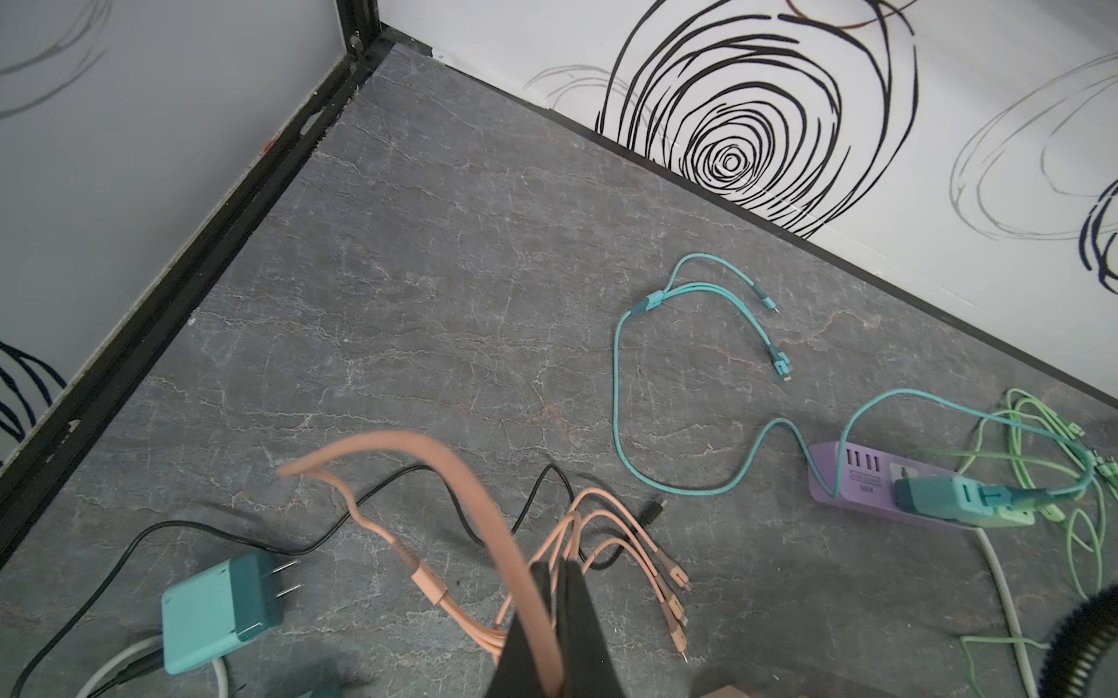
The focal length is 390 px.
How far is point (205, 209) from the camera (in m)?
0.334
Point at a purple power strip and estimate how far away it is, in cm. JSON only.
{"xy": [871, 469], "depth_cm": 35.0}
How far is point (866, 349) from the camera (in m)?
0.442
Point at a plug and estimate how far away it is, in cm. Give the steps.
Position in the image: (223, 606)
Opposite edges: (209, 569), (245, 644)
Apparent size = √((245 - 209)² + (644 - 569)²) = 83 px
True size ≈ 4.3 cm
Depth = focal length · true size / apparent size = 390 · 4.3 / 83 = 20.2 cm
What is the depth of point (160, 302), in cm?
30.8
